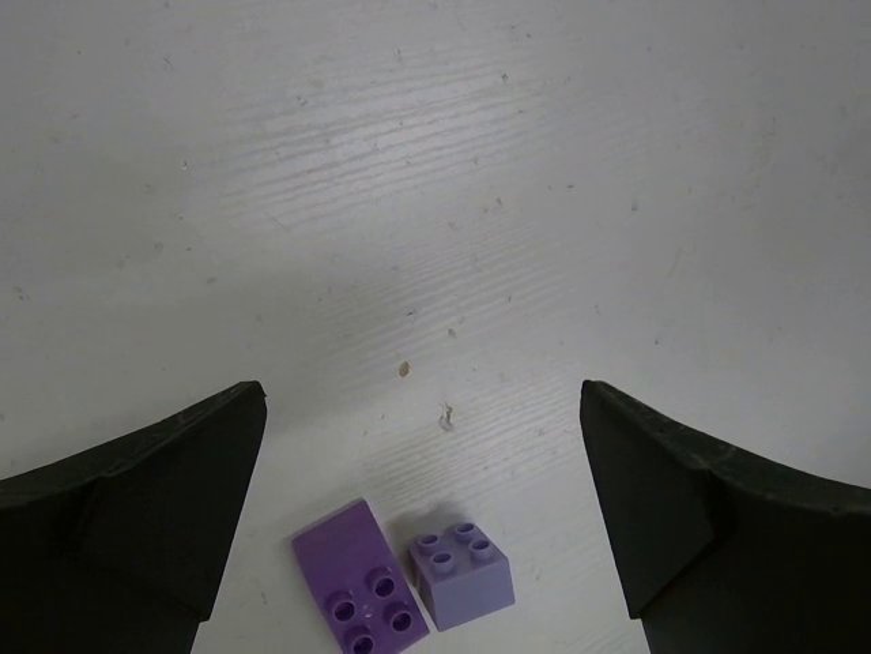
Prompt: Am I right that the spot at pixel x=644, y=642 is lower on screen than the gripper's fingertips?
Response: Yes.

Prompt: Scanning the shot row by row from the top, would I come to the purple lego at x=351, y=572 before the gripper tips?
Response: No.

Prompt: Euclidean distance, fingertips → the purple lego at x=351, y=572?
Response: That's about 8.6 cm.

